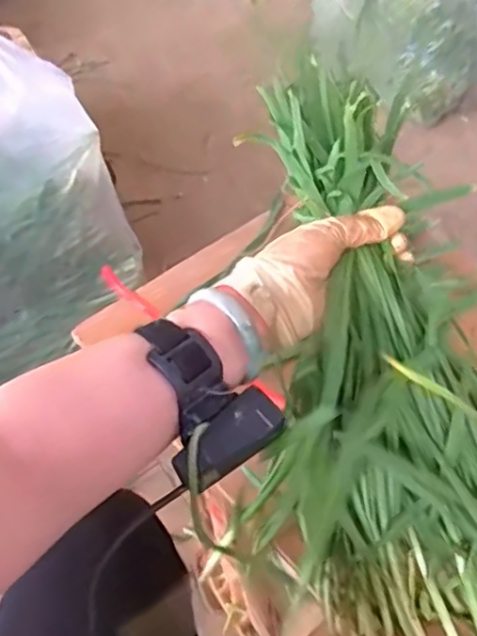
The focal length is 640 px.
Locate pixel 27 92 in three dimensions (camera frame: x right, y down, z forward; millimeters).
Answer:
(-263, -282, 834)

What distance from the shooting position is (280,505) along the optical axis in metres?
0.52

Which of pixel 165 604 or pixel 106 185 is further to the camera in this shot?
pixel 106 185

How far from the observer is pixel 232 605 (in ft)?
2.79

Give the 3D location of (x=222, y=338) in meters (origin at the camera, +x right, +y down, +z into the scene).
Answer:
(-0.010, 0.013, 0.404)

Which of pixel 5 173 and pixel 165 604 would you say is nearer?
pixel 165 604

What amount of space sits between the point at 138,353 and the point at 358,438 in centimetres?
14.6

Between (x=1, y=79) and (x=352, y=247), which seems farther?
(x=1, y=79)

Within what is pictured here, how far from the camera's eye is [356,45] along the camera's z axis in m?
1.69

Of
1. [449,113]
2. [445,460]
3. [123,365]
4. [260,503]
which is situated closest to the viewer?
[123,365]

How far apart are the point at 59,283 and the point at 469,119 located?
1287 millimetres

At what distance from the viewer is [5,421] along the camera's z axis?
0.34m

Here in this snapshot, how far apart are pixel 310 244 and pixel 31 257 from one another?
0.51m

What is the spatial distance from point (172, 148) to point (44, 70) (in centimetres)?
113.0

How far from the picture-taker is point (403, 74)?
1.62 metres

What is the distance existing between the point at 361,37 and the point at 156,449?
1.55m

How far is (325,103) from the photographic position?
1.570ft

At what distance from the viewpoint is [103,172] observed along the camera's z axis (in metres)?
0.90

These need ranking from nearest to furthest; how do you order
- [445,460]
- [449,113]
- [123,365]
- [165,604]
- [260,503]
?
[165,604], [123,365], [445,460], [260,503], [449,113]

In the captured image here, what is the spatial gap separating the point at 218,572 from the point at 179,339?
623 mm

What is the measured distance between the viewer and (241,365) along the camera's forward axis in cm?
40.7

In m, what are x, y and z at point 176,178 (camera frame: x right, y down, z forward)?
(-0.162, -0.367, 1.719)

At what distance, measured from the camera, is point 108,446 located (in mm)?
352
